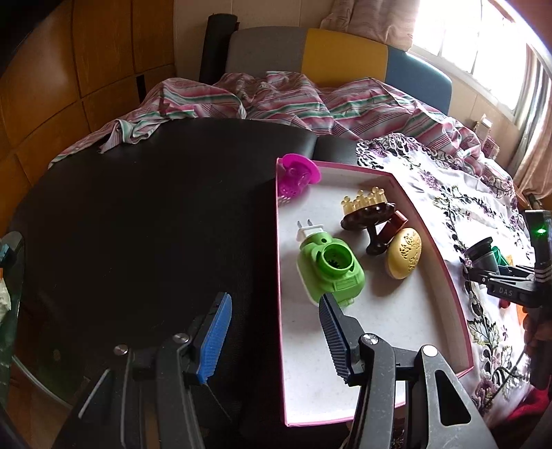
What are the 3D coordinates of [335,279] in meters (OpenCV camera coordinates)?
(0.047, 0.029, 0.156)

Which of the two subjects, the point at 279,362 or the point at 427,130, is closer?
the point at 279,362

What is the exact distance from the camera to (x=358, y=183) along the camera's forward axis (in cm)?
29.7

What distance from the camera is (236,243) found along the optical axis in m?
0.227

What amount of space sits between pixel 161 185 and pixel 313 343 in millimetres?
299

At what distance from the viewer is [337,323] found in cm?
8.9

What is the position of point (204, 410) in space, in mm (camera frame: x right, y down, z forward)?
(-55, 134, 122)

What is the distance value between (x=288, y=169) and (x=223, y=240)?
0.116m

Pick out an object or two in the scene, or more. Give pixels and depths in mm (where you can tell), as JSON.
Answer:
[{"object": "pink tray", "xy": [282, 275]}, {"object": "magenta cup", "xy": [298, 173], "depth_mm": 251}, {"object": "black tabletop", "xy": [138, 225], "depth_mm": 237}, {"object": "gold oval case", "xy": [404, 254], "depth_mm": 183}]

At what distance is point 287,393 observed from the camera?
131 millimetres

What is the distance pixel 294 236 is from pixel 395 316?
0.445 feet

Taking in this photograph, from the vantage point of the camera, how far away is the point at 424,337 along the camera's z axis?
0.518 ft

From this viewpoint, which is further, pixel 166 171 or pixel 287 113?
pixel 287 113

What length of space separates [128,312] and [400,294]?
278 mm

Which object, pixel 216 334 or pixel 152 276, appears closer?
pixel 216 334

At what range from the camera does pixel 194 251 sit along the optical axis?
8.55 inches

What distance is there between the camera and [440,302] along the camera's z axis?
0.582 ft

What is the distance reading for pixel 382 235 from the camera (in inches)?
8.27
